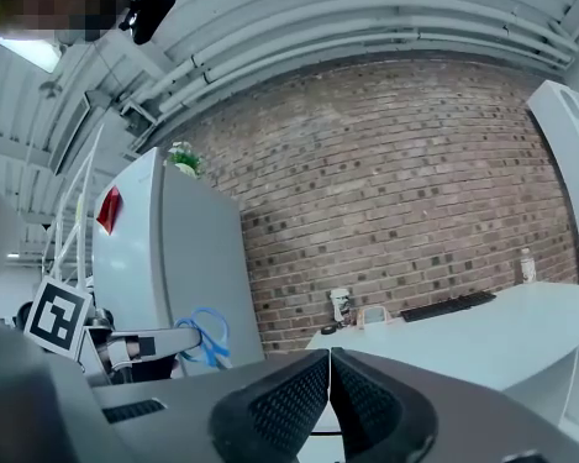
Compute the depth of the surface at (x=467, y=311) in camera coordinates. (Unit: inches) approx. 19.1 inches
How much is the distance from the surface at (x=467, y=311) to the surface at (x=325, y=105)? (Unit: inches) approx. 53.1 inches
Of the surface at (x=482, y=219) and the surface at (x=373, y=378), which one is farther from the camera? the surface at (x=482, y=219)
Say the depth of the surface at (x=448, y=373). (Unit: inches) approx. 9.6 inches
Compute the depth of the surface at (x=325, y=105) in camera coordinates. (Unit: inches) approx. 42.1 inches
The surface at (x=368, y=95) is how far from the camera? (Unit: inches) approx. 38.8 inches
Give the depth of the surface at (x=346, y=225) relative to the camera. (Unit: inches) approx. 35.3 inches
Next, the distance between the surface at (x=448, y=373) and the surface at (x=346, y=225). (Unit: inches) approx. 29.2 inches
